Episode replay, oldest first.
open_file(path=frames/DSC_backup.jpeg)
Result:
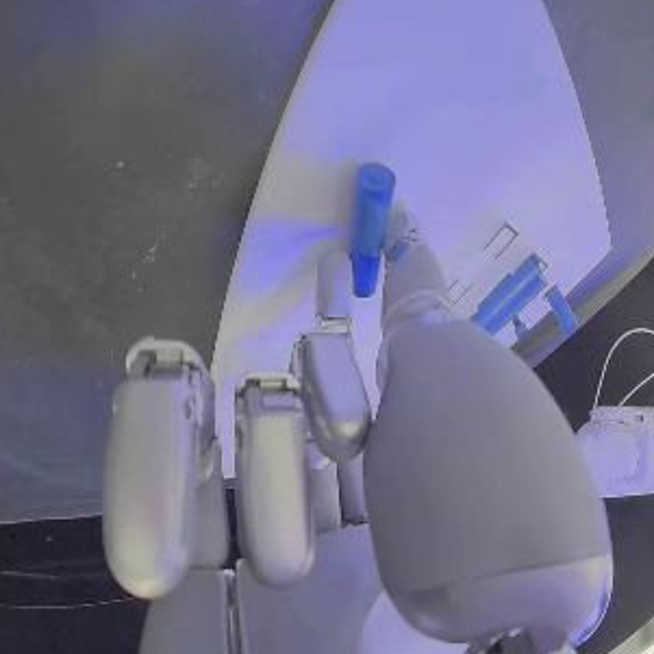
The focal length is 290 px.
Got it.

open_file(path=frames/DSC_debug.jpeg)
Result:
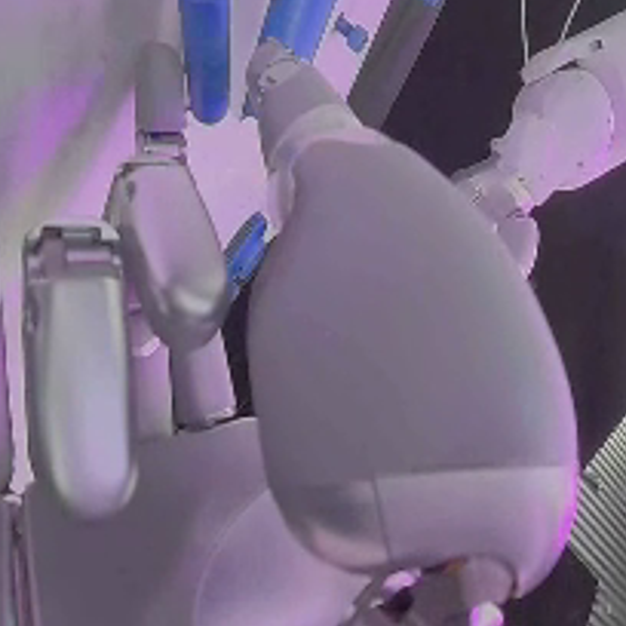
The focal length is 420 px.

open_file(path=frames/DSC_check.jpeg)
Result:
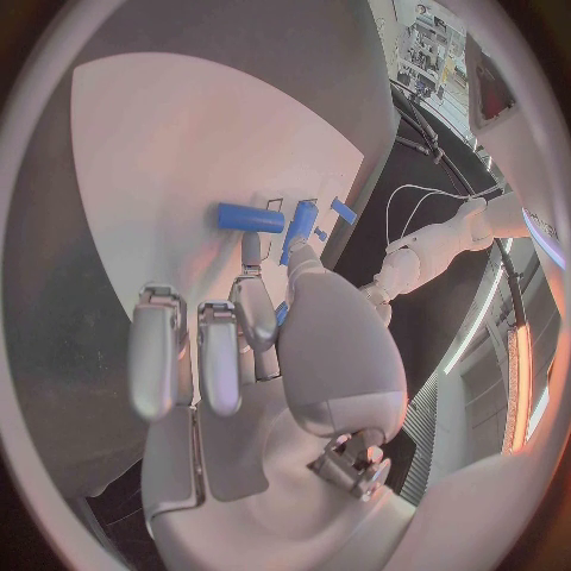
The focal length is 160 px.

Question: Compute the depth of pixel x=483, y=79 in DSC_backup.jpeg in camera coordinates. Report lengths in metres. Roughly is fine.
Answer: 0.09

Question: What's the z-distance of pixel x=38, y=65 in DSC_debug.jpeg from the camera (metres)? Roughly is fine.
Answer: 0.08

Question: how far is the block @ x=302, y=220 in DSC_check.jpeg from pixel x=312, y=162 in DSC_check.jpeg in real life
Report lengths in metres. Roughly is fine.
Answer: 0.06

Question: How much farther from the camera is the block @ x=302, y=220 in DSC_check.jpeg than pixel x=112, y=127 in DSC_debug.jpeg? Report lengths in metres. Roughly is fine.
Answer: 0.03

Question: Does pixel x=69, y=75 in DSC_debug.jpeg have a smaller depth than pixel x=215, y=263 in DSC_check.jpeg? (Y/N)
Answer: Y.

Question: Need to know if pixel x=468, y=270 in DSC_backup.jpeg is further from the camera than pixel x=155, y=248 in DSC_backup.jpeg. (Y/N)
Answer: Y.

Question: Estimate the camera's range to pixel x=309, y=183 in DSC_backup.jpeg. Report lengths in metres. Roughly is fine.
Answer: 0.10

